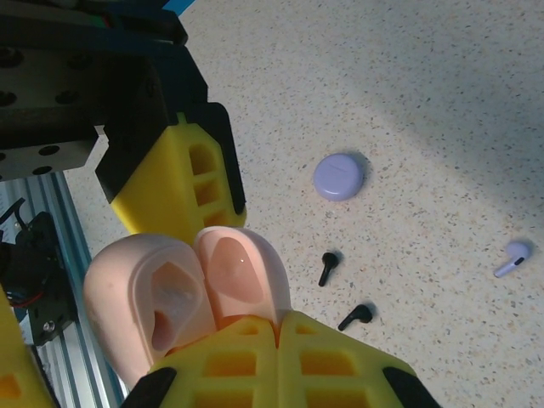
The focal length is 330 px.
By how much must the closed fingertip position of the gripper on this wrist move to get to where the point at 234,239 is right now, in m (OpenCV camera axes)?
(-0.012, -0.026, -0.006)

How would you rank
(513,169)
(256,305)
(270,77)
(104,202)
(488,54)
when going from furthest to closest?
1. (104,202)
2. (270,77)
3. (488,54)
4. (513,169)
5. (256,305)

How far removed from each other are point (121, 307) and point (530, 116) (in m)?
0.355

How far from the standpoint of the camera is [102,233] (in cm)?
46.3

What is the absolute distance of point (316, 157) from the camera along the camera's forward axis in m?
0.364

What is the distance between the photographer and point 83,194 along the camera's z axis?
0.510 metres

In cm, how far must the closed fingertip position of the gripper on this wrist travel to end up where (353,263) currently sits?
23.1

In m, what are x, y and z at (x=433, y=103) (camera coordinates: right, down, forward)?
(0.160, -0.104, 0.330)

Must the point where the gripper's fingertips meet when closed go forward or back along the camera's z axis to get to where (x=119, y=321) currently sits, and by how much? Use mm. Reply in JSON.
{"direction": "back", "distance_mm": 20}

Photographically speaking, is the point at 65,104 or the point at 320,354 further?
the point at 65,104

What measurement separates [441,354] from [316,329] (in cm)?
23.5

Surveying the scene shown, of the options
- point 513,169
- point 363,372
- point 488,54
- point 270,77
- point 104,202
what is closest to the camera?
point 363,372

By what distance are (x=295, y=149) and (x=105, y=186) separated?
0.267m

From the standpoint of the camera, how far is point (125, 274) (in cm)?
7.2

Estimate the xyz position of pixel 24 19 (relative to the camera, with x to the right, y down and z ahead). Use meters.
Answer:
(-0.066, -0.049, 0.087)

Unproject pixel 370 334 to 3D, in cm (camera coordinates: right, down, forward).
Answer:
(8.4, 10.9, 28.5)

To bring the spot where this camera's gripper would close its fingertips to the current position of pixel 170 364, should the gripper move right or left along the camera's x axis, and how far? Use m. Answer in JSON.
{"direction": "left", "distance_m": 0.021}

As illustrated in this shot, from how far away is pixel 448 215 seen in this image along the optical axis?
0.291 meters

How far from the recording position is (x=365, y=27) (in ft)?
1.297

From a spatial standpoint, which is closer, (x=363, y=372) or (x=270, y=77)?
(x=363, y=372)

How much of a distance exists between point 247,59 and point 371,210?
281 millimetres

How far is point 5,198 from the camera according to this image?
1.943 ft

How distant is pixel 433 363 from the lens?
0.854ft

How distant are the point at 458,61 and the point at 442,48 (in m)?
0.024

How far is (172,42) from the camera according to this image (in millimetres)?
120

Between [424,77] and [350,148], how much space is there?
105 mm
